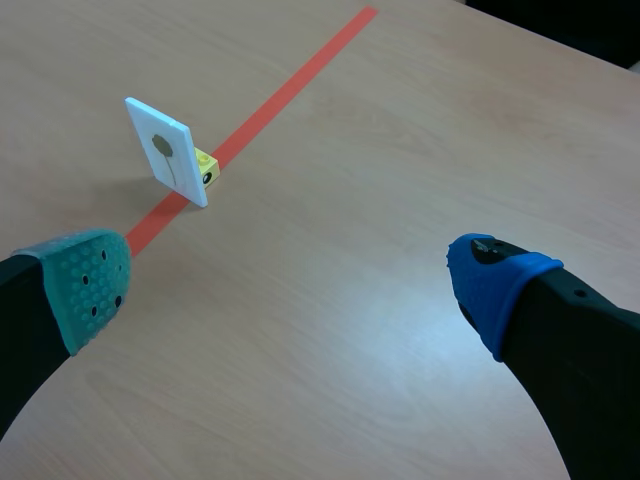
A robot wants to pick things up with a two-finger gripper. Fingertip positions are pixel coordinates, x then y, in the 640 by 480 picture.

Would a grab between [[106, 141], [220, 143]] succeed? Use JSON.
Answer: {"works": false, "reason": "slips"}

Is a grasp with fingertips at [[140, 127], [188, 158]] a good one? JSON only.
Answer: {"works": false, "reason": "too_narrow"}

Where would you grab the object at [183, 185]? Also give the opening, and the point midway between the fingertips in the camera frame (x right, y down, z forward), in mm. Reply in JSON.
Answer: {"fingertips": [[127, 116], [203, 170]], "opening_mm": 83, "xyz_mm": [-122, -72, 294]}

